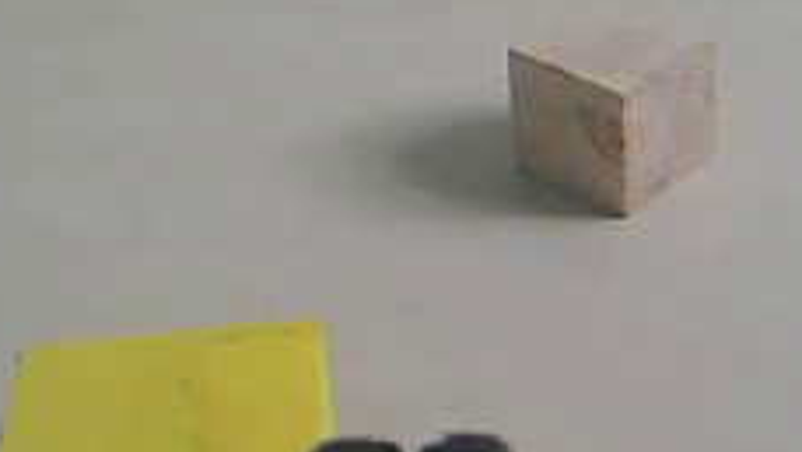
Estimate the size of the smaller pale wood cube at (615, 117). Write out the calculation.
Physical size ≈ 5.5 cm
Edge pixels: (513, 117), (716, 117)
Size in pixels = 716 − 513 = 203 px
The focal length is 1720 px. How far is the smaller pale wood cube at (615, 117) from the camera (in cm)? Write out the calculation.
Depth = focal length × physical size ÷ size in pixels = 1720 × 5.5 ÷ 203 = 46.6 cm
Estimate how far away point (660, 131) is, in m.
0.452
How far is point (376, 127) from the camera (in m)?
0.505
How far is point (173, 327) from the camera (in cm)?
43.5
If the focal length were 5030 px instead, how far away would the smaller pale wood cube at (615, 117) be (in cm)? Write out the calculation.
Depth = focal length × physical size ÷ size in pixels = 5030 × 5.5 ÷ 203 = 136.3 cm
